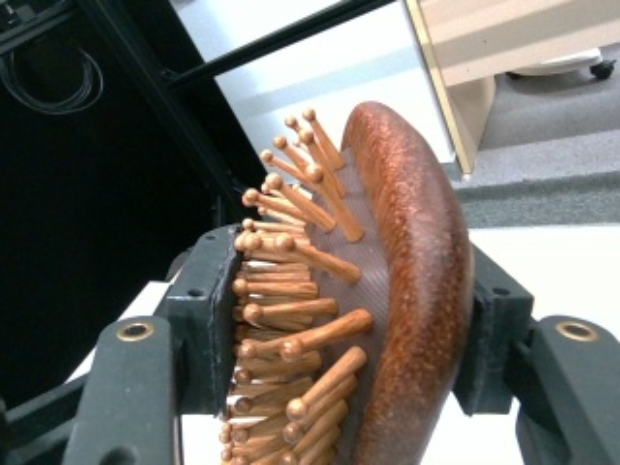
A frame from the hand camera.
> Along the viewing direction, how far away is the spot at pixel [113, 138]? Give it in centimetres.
133.3 centimetres
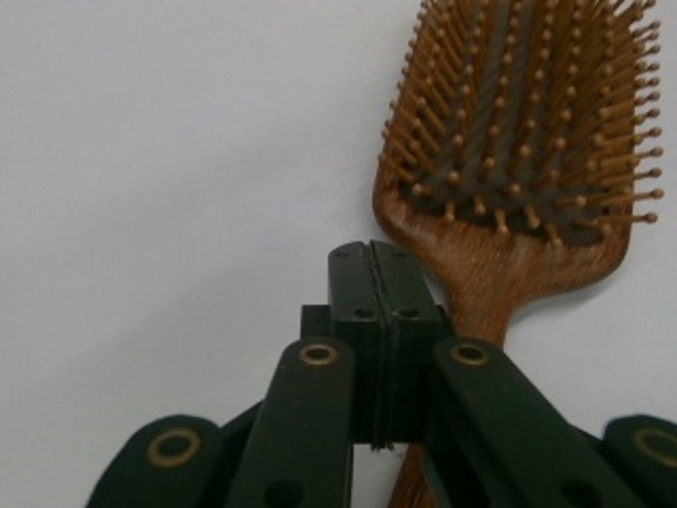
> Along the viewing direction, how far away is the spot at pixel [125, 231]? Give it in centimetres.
17.2 centimetres
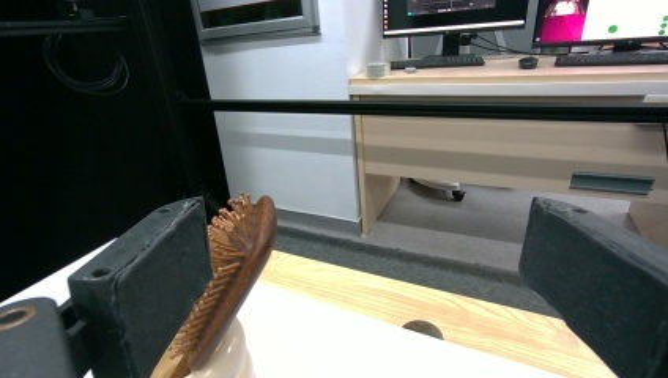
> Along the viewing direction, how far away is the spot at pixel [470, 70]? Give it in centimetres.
128.4 centimetres
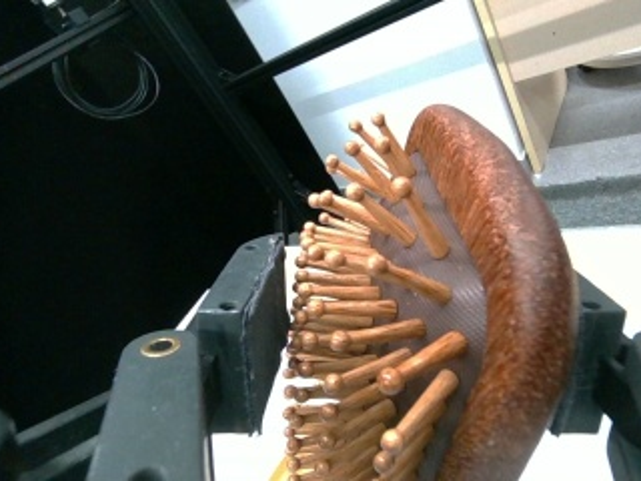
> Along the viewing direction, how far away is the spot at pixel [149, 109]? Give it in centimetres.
136.4 centimetres
